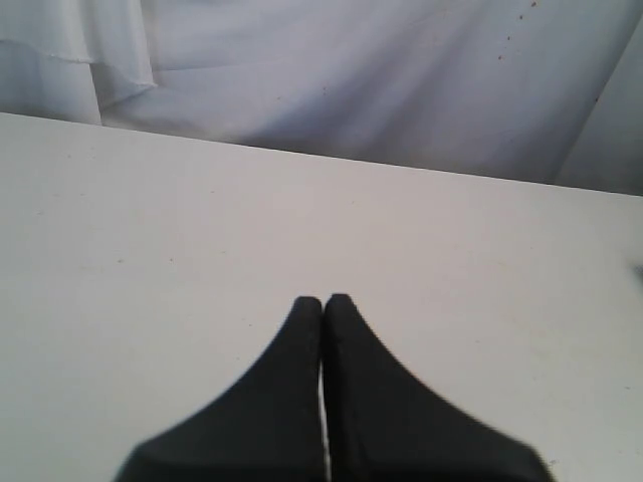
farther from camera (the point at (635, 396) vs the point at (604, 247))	point at (604, 247)
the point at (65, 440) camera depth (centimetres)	29.1
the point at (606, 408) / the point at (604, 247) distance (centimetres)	25.8
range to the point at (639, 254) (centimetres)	56.2
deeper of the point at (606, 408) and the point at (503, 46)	point at (503, 46)
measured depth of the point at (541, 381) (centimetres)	37.8
